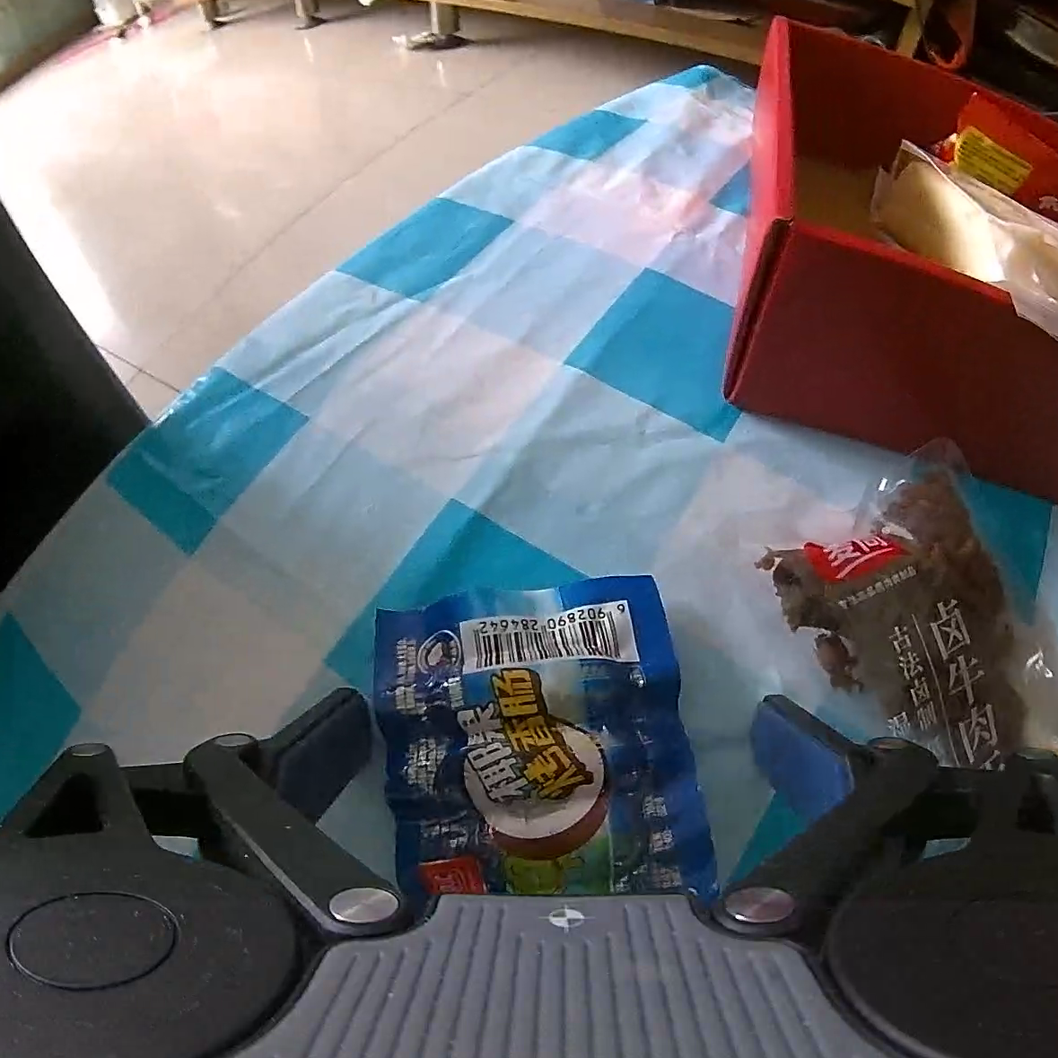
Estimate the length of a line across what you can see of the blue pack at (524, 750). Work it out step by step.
Physical span ~ 6.8 cm
Edges: (386, 764), (685, 734)
Span in the image = sqrt((685 - 386)**2 + (764 - 734)**2) = 301 px
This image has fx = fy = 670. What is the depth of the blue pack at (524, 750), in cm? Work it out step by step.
Depth = focal length * physical span / span in the image = 670 * 6.8 / 301 = 15.1 cm
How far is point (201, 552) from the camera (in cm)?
17.4
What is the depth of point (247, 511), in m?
0.180
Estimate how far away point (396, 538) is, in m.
0.176
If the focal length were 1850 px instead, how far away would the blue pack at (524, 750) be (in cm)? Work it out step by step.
Depth = focal length * physical span / span in the image = 1850 * 6.8 / 301 = 41.8 cm
